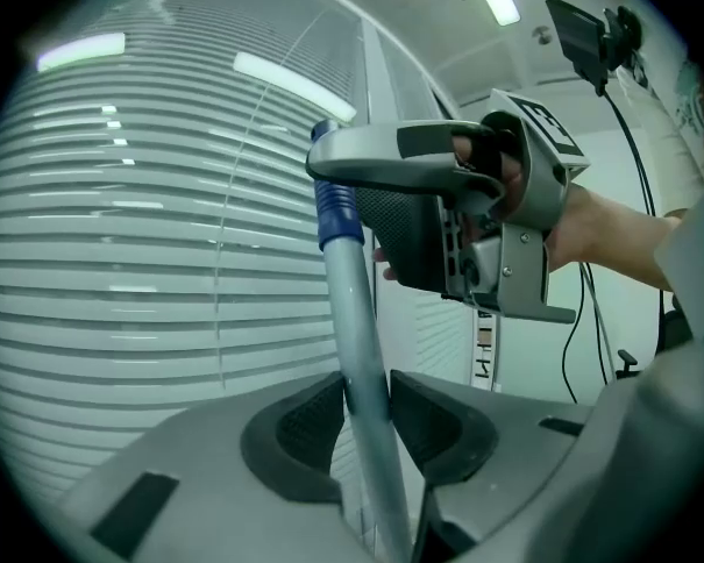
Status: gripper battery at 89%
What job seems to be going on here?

Someone seems to be handling a pole with two grippers, one holding its shaft and the other at its blue end.

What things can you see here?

Two grippers, a grey and blue pole, a person's arm, window blinds, cables, ceiling lights

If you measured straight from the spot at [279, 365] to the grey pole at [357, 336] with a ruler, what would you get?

roughly 112 mm

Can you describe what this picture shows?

A gripper holds a grey pole with a blue top upright, while a person's hand wearing another gripper device reaches for the top of it, next to a wall of window blinds.

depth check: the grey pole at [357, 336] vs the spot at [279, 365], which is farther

the spot at [279, 365]

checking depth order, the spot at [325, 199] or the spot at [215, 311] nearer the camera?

the spot at [325, 199]

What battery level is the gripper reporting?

89%

